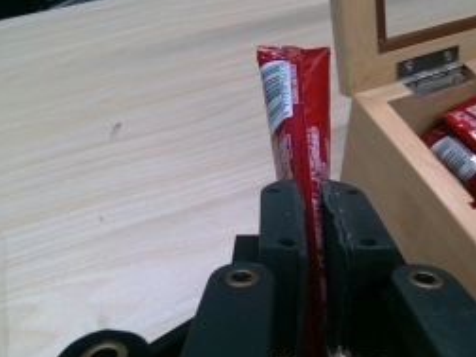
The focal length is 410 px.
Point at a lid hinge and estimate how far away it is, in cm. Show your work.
Pixel: (431, 72)
Edge pixels: (426, 56), (435, 89)
Apparent size = sqrt((435 - 426)^2 + (89 - 56)^2) = 34 px
Actual size: about 1.8 cm
Distance = focal length * actual size / apparent size = 410 * 1.8 / 34 = 21.7 cm
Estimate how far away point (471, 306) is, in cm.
6.4
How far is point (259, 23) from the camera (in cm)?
39.3
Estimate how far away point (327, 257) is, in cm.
9.0
